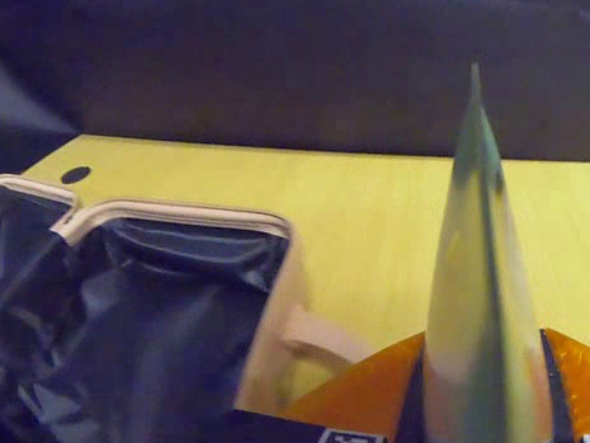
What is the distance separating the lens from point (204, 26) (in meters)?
0.424

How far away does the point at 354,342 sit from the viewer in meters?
0.250

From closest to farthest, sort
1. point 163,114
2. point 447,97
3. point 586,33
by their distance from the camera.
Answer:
1. point 586,33
2. point 447,97
3. point 163,114

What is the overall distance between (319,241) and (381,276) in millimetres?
81

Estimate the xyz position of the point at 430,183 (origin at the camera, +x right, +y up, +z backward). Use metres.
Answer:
(0.163, 0.052, -0.466)

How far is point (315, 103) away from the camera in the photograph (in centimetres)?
47.5

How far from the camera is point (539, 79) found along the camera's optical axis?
0.354m

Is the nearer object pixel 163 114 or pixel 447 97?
pixel 447 97

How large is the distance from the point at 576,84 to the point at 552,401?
1.399 ft

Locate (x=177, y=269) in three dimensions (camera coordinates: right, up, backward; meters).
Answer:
(-0.114, -0.052, -0.368)

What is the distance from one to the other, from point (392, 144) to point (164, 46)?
335 millimetres

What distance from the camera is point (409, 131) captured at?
1.541 feet

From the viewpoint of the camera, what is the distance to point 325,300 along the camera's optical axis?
34.9cm

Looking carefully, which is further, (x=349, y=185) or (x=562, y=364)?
(x=349, y=185)

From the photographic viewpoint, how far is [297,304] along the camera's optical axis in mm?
274

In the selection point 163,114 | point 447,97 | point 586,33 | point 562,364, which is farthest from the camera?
point 163,114

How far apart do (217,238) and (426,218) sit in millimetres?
221

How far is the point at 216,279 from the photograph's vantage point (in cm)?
35.2

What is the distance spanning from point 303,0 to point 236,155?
0.918 feet

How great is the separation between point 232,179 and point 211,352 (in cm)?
29.6

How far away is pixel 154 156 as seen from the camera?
2.039 ft

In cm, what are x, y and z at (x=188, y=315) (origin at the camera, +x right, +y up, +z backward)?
(-9.8, -9.0, -33.3)

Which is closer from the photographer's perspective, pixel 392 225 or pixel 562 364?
pixel 562 364
